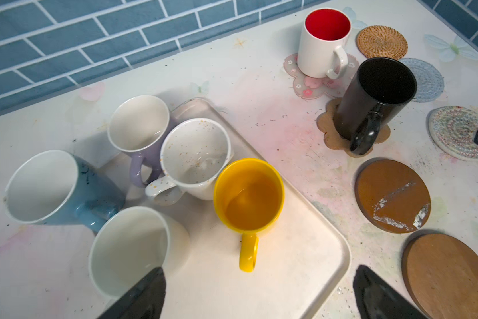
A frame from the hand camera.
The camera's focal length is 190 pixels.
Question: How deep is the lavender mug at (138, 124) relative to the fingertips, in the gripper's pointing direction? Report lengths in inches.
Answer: Roughly 10 inches ahead of the tips.

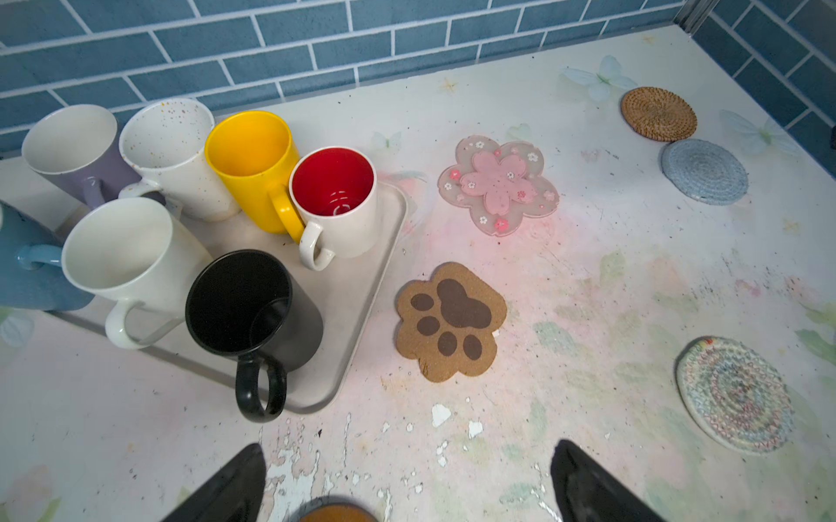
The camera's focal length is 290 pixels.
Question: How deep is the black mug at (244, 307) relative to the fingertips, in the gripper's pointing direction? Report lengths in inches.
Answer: Roughly 7 inches ahead of the tips.

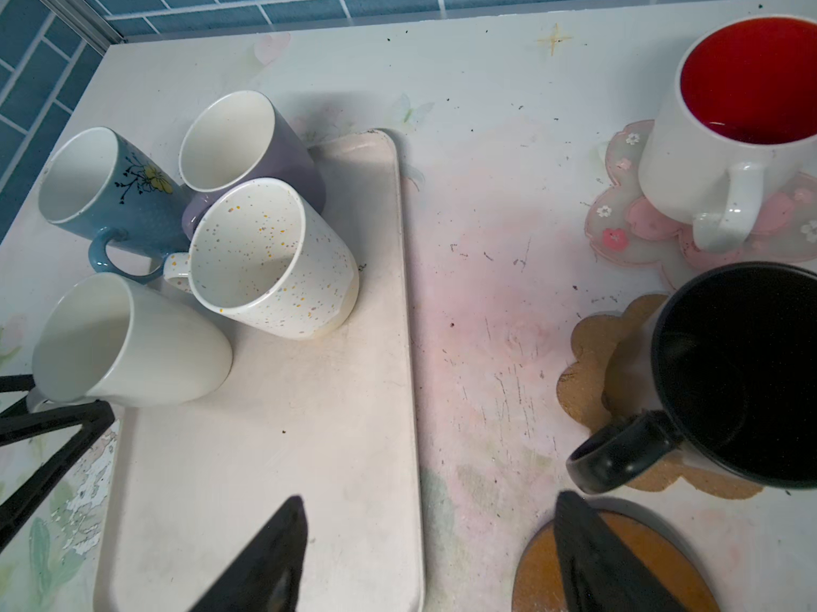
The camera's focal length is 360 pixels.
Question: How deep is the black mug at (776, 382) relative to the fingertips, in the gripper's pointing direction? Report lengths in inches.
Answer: Roughly 4 inches ahead of the tips.

